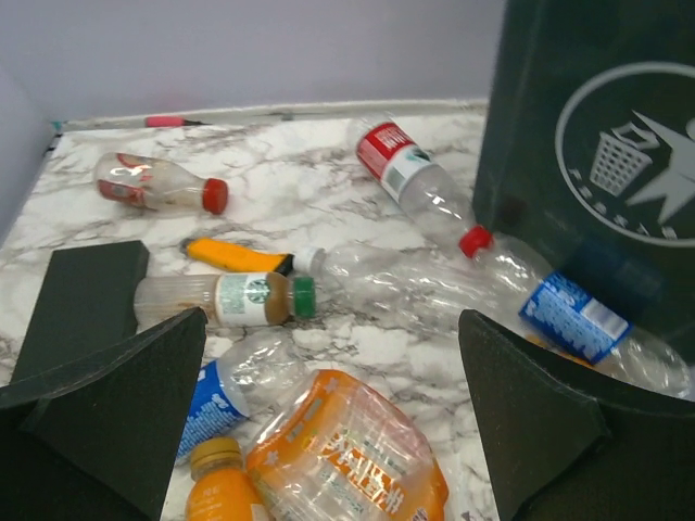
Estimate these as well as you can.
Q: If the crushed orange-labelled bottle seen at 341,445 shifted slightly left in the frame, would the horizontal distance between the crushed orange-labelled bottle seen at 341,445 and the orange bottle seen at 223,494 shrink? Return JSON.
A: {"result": "yes"}
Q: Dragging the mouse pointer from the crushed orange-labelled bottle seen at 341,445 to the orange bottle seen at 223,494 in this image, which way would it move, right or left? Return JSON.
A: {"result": "left"}
